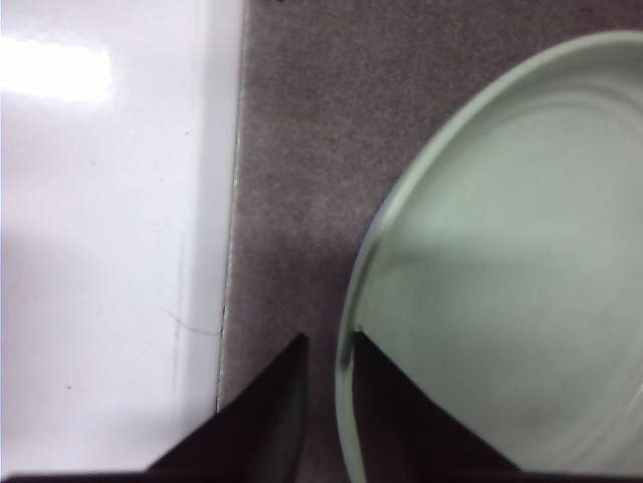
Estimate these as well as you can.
How far is the spot at pixel (71, 428) from the spot at pixel (80, 163) in m? -> 0.099 m
What is the true 3D distance from the spot at pixel (201, 16) to the spot at pixel (120, 222) in m? -> 0.079 m
Work out how far the spot at pixel (280, 253) is from the camera's viewpoint. Measure in m. -> 0.177 m
Tell me the distance between the camera and the spot at pixel (71, 428). Measure in m. -> 0.171 m
Calculate the distance from the spot at pixel (280, 253) to the spot at pixel (124, 159). Measure in m. -> 0.066 m
Depth to the spot at pixel (124, 159), please. Measure in m. -> 0.162 m
